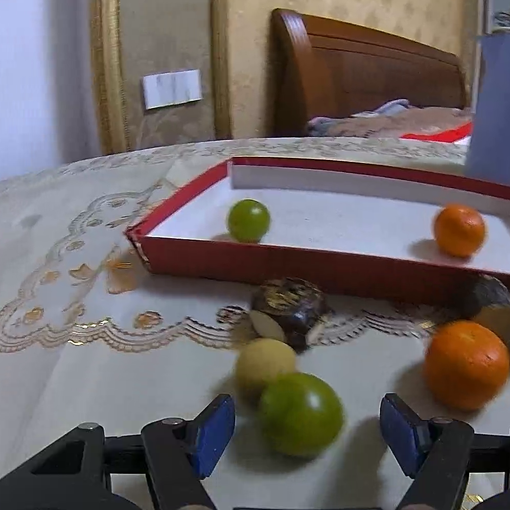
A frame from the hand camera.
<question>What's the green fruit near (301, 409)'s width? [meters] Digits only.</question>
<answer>0.032</answer>
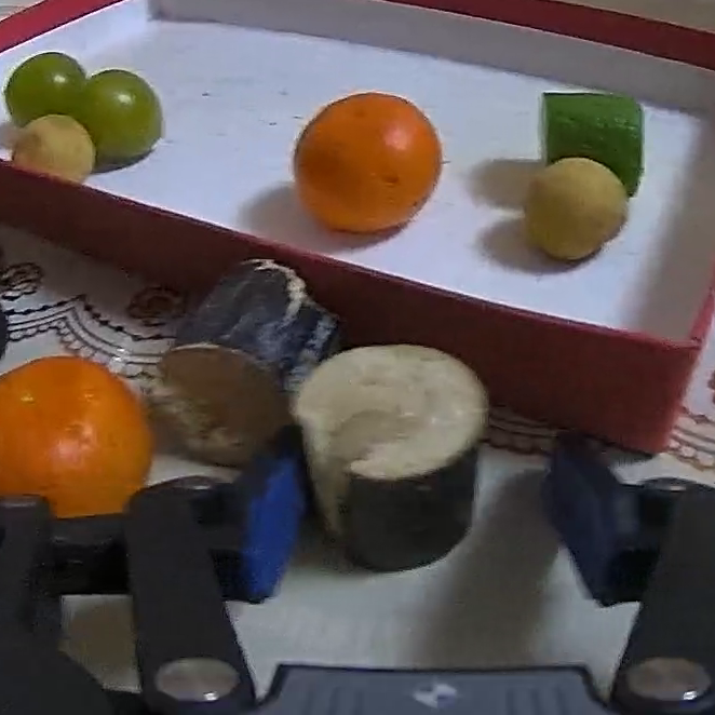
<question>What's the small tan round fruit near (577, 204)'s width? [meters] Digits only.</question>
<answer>0.030</answer>
